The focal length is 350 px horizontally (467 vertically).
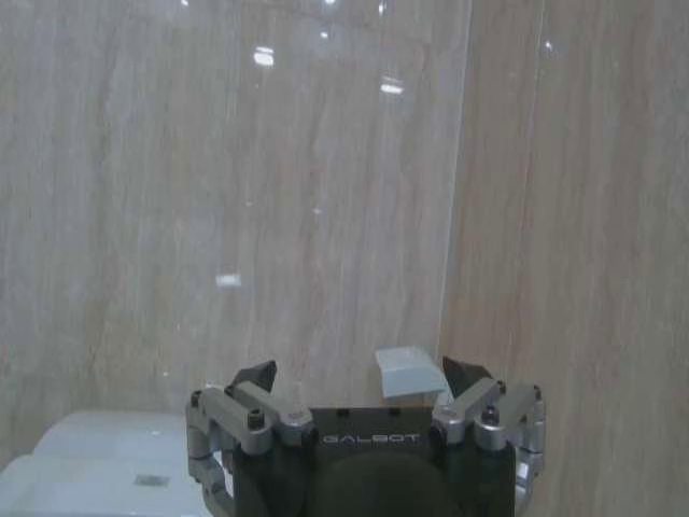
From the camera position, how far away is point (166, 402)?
0.70 metres

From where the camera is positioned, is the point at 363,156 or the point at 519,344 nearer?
the point at 519,344

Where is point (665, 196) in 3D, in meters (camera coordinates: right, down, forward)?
(0.278, -0.043, 0.301)

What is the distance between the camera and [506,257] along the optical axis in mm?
533

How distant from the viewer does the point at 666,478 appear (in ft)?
0.91

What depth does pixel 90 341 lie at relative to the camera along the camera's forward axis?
0.68 metres

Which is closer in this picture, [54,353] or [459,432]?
[459,432]

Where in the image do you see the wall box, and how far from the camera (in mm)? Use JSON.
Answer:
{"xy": [409, 373], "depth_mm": 611}

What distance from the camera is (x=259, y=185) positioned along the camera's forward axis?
702 mm

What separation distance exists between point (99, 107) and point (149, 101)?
93 mm

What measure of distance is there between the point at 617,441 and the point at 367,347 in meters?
0.46

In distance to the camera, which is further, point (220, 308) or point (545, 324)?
point (220, 308)

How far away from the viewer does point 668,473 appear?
278 mm

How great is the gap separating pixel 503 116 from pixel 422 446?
558 millimetres

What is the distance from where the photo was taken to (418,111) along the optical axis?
2.383 ft

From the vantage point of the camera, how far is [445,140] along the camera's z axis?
73.4 cm

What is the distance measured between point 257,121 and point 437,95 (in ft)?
1.23

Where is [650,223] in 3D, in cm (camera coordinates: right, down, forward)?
(27.5, -2.7, 31.2)
